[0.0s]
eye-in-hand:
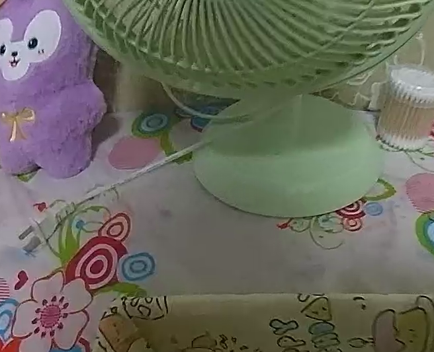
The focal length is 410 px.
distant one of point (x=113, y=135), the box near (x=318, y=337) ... point (x=113, y=135)
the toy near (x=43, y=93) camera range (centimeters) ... 35.3
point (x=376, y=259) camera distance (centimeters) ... 28.0
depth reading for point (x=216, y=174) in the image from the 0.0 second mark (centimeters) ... 35.2
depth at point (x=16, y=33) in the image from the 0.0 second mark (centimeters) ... 34.1
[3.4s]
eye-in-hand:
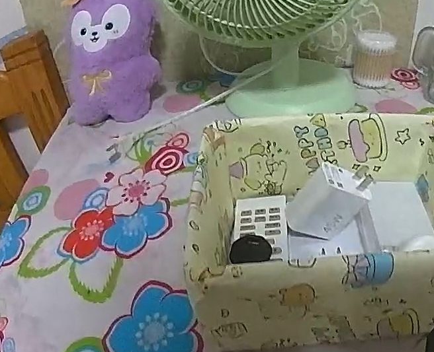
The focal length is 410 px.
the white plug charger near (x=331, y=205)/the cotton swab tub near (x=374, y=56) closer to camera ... white plug charger
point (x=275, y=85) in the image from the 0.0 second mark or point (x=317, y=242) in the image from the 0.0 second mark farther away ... point (x=317, y=242) in the image from the 0.0 second mark
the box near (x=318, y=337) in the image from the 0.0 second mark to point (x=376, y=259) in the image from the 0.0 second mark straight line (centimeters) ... 14.1
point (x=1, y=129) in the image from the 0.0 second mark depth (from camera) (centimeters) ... 37.4
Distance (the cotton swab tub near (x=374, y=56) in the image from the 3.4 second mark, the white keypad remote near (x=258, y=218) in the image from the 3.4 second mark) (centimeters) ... 33.0
